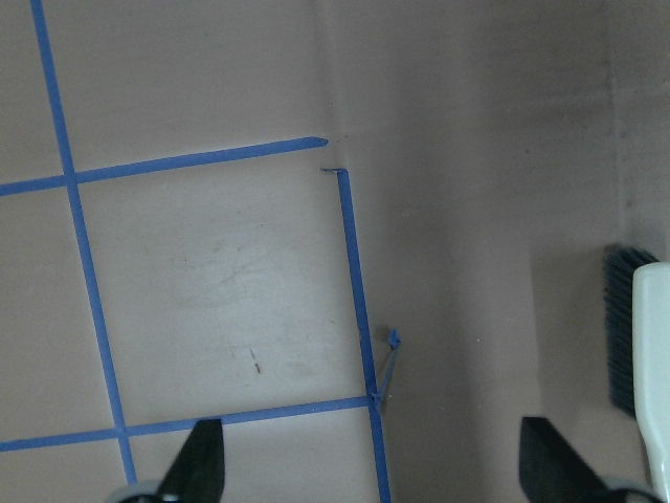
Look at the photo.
(1) How far is the brush handle from the fingertips, broken down into sideways, up-down and forward-back in cm? Reply in plain English.
Solution: The move that takes the tool tip to the brush handle, in its own frame, is 23.1 cm to the right, 1.4 cm up and 22.1 cm forward.
